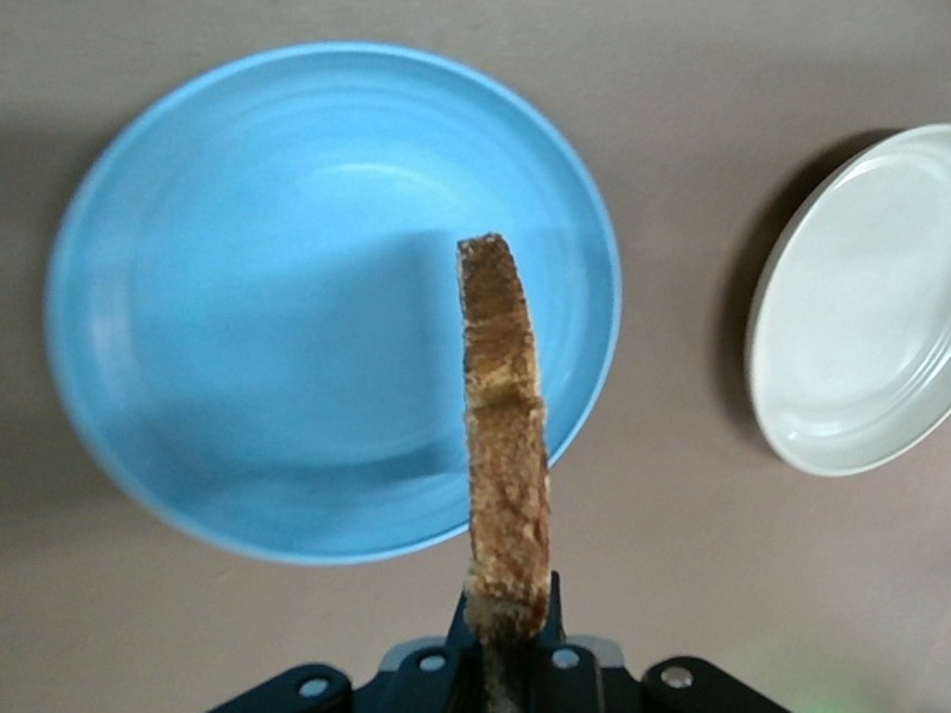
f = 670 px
Could you tell me the width of the blue plate? A rough figure will do.
20 cm
Depth reading at the blue plate? A rough figure will do.
It's roughly 24 cm from the lens.
